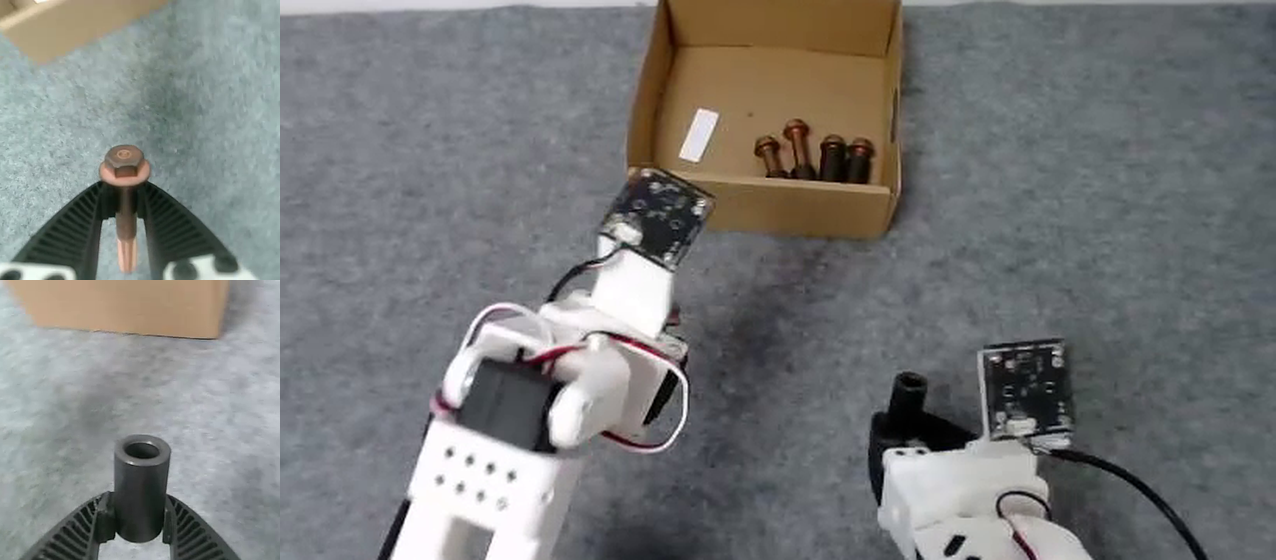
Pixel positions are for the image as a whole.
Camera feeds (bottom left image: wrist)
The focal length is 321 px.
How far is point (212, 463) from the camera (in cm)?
23.5
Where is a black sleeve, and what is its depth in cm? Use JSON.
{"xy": [141, 485], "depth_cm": 11.1}
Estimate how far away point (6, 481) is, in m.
0.26
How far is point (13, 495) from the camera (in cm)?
25.2
